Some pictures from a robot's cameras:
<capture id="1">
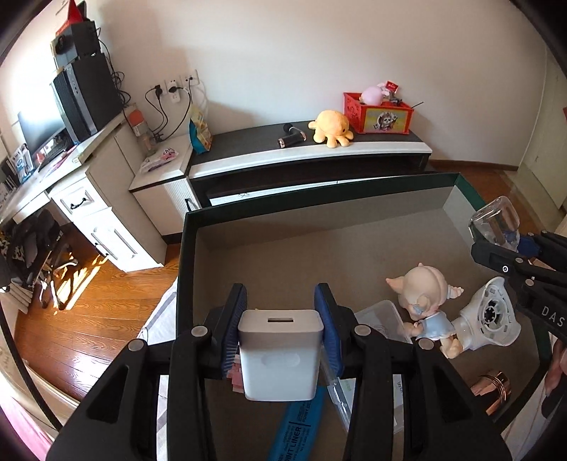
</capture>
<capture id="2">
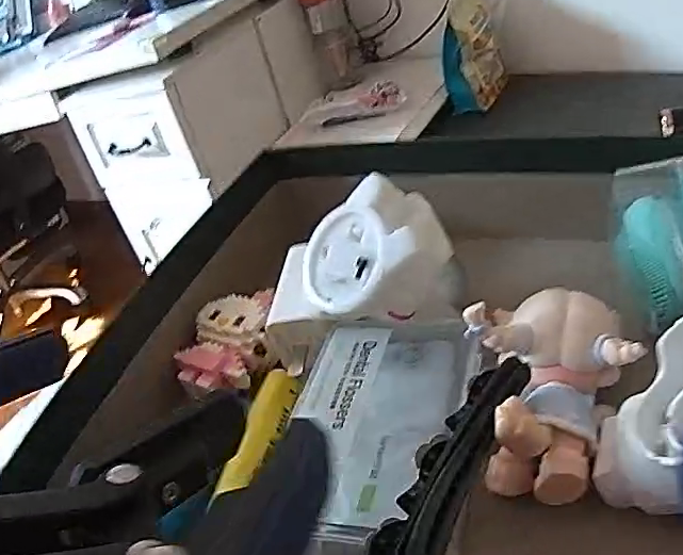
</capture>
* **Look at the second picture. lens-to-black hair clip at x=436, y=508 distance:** 15.6 cm
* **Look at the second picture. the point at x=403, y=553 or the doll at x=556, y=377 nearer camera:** the point at x=403, y=553
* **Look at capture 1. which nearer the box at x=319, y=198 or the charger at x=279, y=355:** the charger
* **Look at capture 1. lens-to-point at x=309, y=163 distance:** 93.8 cm
